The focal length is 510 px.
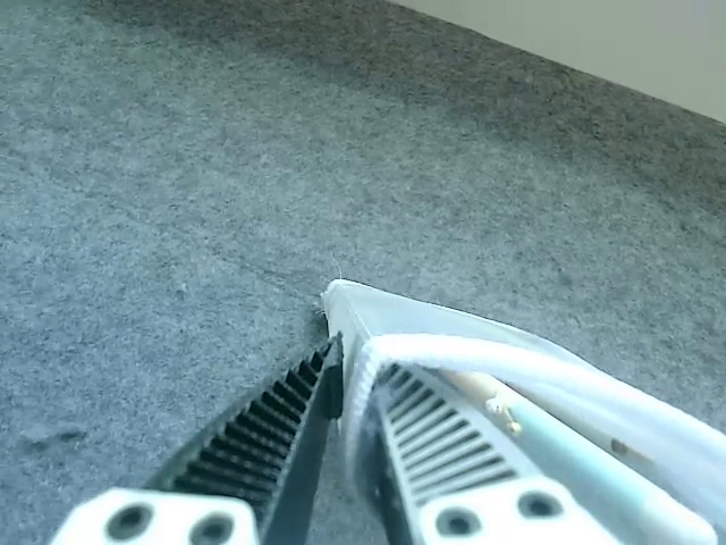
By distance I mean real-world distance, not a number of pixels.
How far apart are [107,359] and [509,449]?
0.832 feet

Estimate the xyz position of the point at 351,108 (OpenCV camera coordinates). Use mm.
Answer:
(-9, -124, 391)

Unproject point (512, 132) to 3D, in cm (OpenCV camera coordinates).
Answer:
(11.4, -10.7, 39.4)

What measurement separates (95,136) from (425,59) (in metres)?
0.26

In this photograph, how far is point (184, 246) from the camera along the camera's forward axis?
1.050ft

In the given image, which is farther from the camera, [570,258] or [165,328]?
[570,258]

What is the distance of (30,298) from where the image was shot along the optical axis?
29.5cm

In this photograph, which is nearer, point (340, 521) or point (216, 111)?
point (340, 521)

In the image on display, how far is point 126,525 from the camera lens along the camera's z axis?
72 mm

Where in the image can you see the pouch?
(533, 380)

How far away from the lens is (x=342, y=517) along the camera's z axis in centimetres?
25.3

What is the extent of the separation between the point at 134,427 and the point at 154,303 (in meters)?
0.07

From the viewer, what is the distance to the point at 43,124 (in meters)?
0.36

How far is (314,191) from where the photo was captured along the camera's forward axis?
13.77 inches

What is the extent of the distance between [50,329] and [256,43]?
0.882 ft

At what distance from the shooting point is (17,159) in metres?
0.34

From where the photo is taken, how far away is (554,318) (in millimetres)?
317

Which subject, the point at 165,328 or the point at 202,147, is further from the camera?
the point at 202,147
